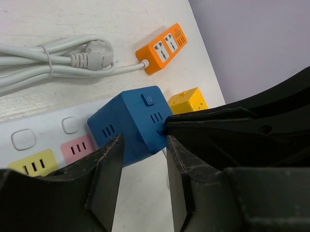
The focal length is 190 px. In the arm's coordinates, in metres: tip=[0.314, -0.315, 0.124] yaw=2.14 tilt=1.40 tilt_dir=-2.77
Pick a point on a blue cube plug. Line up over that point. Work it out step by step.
Blue cube plug: at (133, 120)
Spot straight below the gripper: (139, 140)
Offset right in the image ≈ -0.006 m
Offset up in the image ≈ 0.015 m
Image right, in the arm's axes = (cos(yaw), sin(yaw)) = (cos(2.14), sin(2.14)) = (-0.539, 0.842)
Image up, in the arm's axes = (-sin(yaw), cos(yaw)) = (-0.842, -0.539)
Move = offset right × image right + offset up × image up = -0.006 × (-0.539, 0.842) + 0.015 × (-0.842, -0.539) = (-0.009, -0.013) m
Target = tip + move = (0.314, -0.315) + (-0.009, -0.013) = (0.305, -0.328) m
Length of the move = √((-0.009)² + (-0.013)²) = 0.016 m
Already lined up (within 0.02 m)? 0.016 < 0.02, so yes
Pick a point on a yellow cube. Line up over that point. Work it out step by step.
Yellow cube: at (186, 101)
Spot straight below the gripper: (139, 140)
Offset right in the image ≈ 0.146 m
Offset up in the image ≈ 0.110 m
Image right, in the arm's axes = (cos(yaw), sin(yaw)) = (cos(2.14), sin(2.14)) = (-0.539, 0.842)
Image up, in the arm's axes = (-sin(yaw), cos(yaw)) = (-0.842, -0.539)
Move = offset right × image right + offset up × image up = 0.146 × (-0.539, 0.842) + 0.110 × (-0.842, -0.539) = (-0.171, 0.064) m
Target = tip + move = (0.314, -0.315) + (-0.171, 0.064) = (0.143, -0.251) m
Length of the move = √((-0.171)² + 0.064²) = 0.183 m
Already lined up (within 0.02 m)? 0.183 ≥ 0.02, so no
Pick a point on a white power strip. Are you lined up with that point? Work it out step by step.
White power strip: at (43, 145)
Spot straight below the gripper: (139, 140)
Offset right in the image ≈ -0.046 m
Offset up in the image ≈ -0.001 m
Image right, in the arm's axes = (cos(yaw), sin(yaw)) = (cos(2.14), sin(2.14)) = (-0.539, 0.842)
Image up, in the arm's axes = (-sin(yaw), cos(yaw)) = (-0.842, -0.539)
Move = offset right × image right + offset up × image up = -0.046 × (-0.539, 0.842) + (-0.001) × (-0.842, -0.539) = (0.026, -0.038) m
Target = tip + move = (0.314, -0.315) + (0.026, -0.038) = (0.340, -0.353) m
Length of the move = √(0.026² + (-0.038)²) = 0.046 m
Lined up (within 0.02 m)? 0.046 ≥ 0.02, so no
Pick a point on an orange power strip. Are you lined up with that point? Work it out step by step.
Orange power strip: at (162, 48)
Spot straight below the gripper: (139, 140)
Offset right in the image ≈ 0.105 m
Offset up in the image ≈ 0.209 m
Image right, in the arm's axes = (cos(yaw), sin(yaw)) = (cos(2.14), sin(2.14)) = (-0.539, 0.842)
Image up, in the arm's axes = (-sin(yaw), cos(yaw)) = (-0.842, -0.539)
Move = offset right × image right + offset up × image up = 0.105 × (-0.539, 0.842) + 0.209 × (-0.842, -0.539) = (-0.233, -0.024) m
Target = tip + move = (0.314, -0.315) + (-0.233, -0.024) = (0.081, -0.339) m
Length of the move = √((-0.233)² + (-0.024)²) = 0.234 m
Lined up (within 0.02 m)? 0.234 ≥ 0.02, so no
